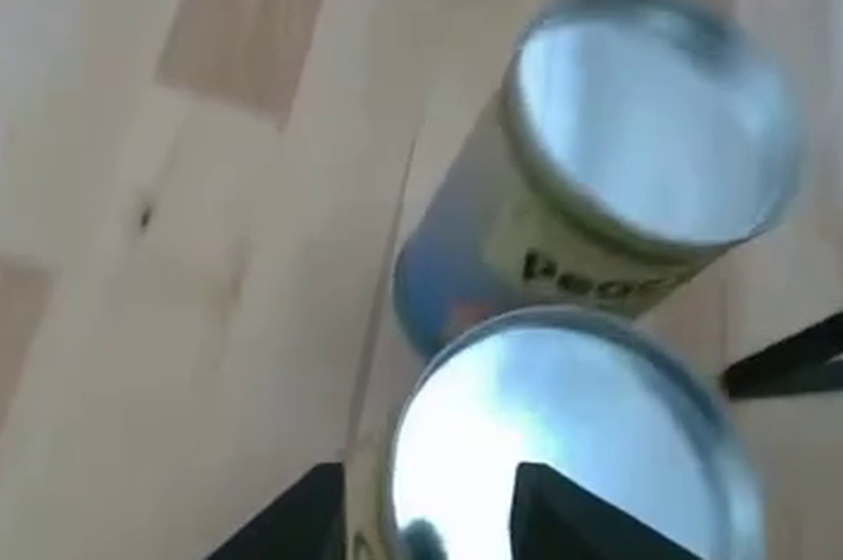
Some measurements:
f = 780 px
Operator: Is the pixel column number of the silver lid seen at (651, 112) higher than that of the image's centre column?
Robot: yes
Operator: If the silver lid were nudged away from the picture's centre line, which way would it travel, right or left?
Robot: right
